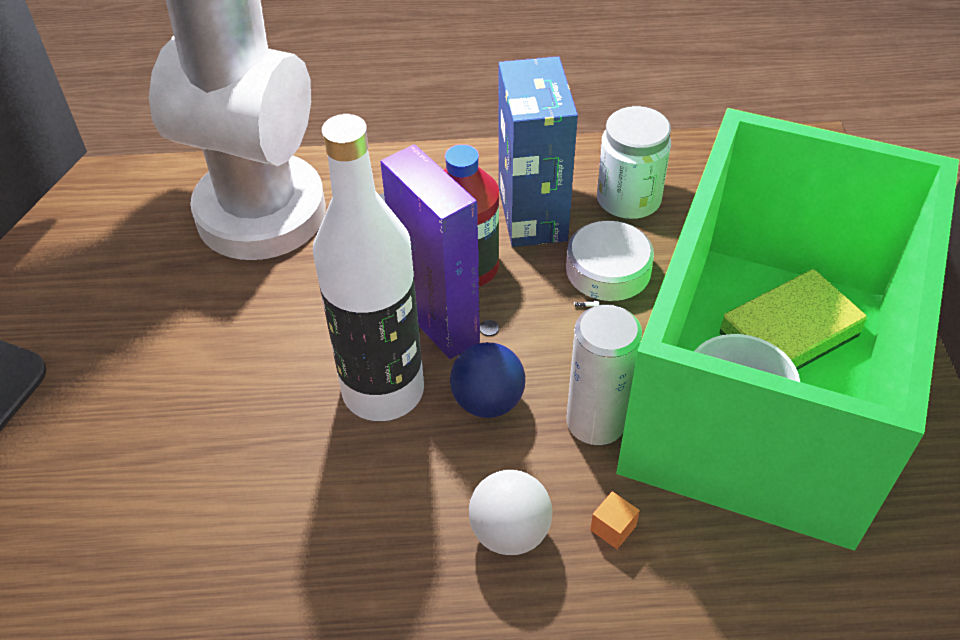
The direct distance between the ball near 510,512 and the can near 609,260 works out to 30.9 cm.
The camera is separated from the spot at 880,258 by 94.0 cm.
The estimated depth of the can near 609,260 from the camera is 96.3 cm.
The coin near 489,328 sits 95.3 cm from the camera.
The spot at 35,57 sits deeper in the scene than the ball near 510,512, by 15.2 cm.
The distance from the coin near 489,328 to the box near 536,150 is 17.5 cm.
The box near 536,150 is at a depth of 92.9 cm.
